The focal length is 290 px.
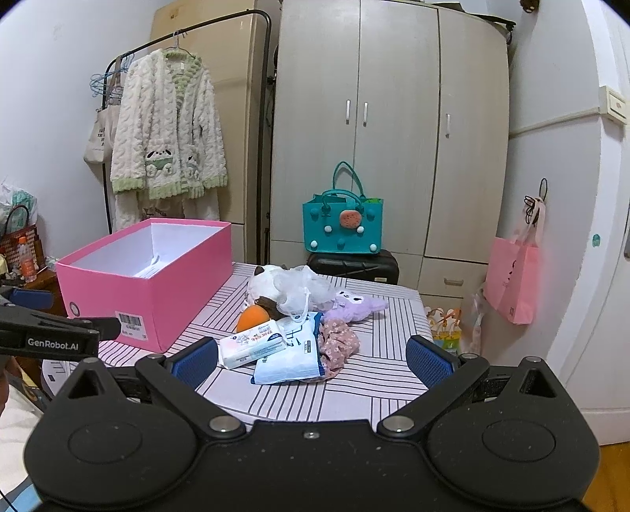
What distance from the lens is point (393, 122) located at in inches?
40.50

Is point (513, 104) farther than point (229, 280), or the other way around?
point (513, 104)

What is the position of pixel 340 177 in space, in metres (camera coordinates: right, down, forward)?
(0.122, -0.390, 1.145)

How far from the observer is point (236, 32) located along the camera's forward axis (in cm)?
103.1

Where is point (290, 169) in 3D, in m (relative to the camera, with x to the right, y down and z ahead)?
(-0.083, -0.429, 1.159)

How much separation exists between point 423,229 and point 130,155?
117.7cm

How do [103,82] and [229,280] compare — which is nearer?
[229,280]

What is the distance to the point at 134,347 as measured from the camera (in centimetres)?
33.3

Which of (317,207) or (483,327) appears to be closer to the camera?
(317,207)

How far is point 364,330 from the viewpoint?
0.426 m

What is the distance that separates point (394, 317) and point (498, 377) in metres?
0.394

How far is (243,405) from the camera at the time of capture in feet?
0.903

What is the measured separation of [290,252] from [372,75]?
0.846 metres

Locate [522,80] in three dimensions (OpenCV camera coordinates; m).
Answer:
(0.910, -0.827, 0.801)

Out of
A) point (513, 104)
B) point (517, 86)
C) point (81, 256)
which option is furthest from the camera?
point (513, 104)

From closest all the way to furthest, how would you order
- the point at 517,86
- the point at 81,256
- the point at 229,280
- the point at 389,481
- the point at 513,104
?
the point at 389,481
the point at 81,256
the point at 229,280
the point at 517,86
the point at 513,104

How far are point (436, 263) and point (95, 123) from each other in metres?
1.811

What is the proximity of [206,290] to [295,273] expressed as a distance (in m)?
0.166

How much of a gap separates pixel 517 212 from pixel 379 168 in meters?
0.602

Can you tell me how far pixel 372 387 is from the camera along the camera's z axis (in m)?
0.313

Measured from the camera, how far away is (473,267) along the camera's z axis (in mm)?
1197

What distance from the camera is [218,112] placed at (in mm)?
1194

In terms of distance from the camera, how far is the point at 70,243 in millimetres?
1126
